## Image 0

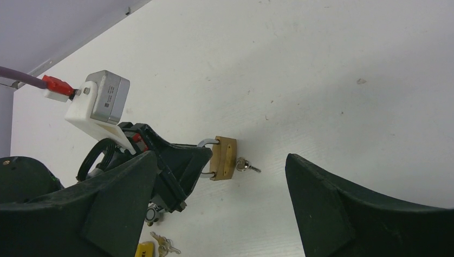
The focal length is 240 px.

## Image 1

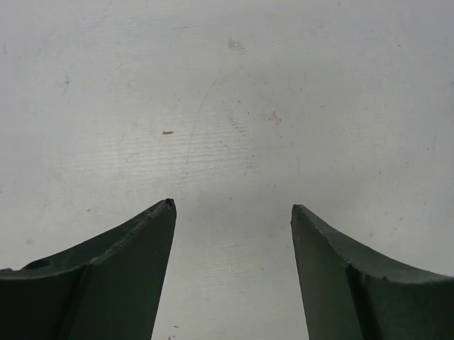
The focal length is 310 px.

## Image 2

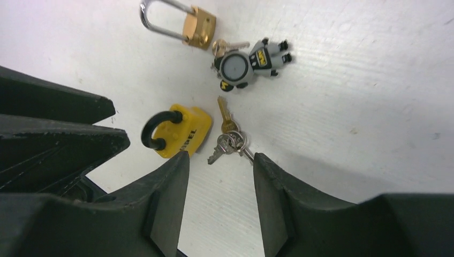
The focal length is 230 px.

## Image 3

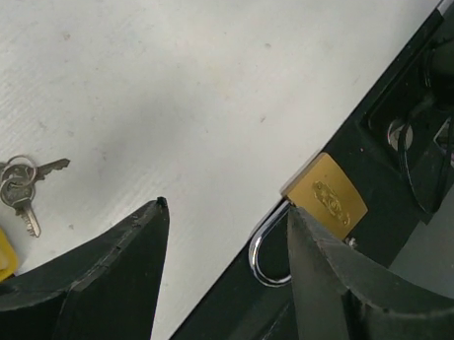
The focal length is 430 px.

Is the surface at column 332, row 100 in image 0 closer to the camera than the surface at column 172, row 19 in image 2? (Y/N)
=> N.
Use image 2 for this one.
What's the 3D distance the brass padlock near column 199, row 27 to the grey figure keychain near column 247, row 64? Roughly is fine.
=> ~2 in.
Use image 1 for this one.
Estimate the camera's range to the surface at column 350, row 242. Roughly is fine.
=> ~4 in.
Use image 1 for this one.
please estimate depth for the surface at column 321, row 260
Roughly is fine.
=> ~4 in.
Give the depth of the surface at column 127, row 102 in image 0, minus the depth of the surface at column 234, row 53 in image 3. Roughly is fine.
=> 8 in.
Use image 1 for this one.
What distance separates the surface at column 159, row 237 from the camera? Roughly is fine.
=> ~5 in.
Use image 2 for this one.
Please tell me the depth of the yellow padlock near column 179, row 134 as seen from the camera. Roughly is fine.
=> ~7 in.
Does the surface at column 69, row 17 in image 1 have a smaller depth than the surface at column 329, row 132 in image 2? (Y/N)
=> N.
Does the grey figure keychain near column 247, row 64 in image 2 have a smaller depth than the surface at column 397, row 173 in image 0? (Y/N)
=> Y.
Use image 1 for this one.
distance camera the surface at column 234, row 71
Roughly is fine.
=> ~14 in.
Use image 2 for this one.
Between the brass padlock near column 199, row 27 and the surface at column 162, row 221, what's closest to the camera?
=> The surface at column 162, row 221.
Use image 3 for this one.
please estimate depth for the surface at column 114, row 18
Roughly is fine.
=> ~11 in.
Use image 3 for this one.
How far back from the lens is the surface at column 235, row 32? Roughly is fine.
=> ~13 in.
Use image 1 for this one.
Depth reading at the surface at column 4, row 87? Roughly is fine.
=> ~14 in.
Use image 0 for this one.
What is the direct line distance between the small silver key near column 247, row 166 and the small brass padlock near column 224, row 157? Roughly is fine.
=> ~2 in.
